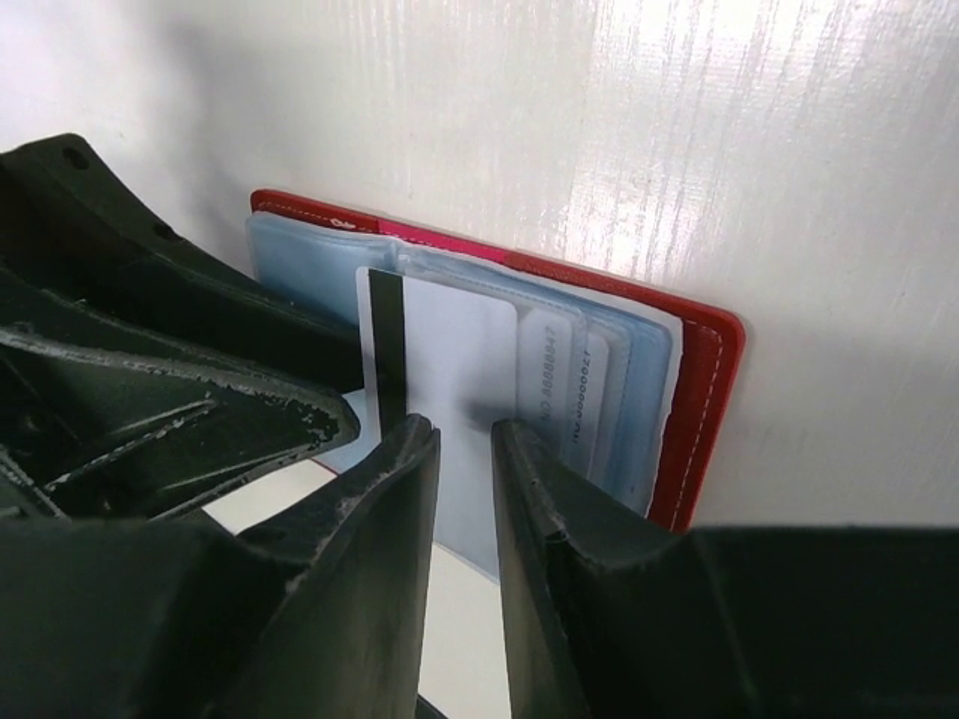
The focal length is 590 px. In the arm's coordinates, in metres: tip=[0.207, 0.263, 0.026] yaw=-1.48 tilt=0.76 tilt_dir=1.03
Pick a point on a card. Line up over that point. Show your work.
Card: at (438, 343)
Where the gripper would land: (482, 419)
Offset right in the picture ≈ -0.013 m
Offset up in the picture ≈ 0.018 m
Picture right, in the arm's axes = (cos(yaw), sin(yaw)) = (cos(-1.48), sin(-1.48)) = (0.091, -0.996)
Picture up, in the arm's axes = (-sin(yaw), cos(yaw)) = (0.996, 0.091)
Move = offset right × picture right + offset up × picture up = -0.013 × (0.091, -0.996) + 0.018 × (0.996, 0.091) = (0.017, 0.015) m
Goal = tip + move = (0.207, 0.263) + (0.017, 0.015) = (0.224, 0.278) m
Distance to move = √(0.017² + 0.015²) = 0.023 m
Lined up to begin with (within 0.02 m)? 0.023 ≥ 0.02, so no
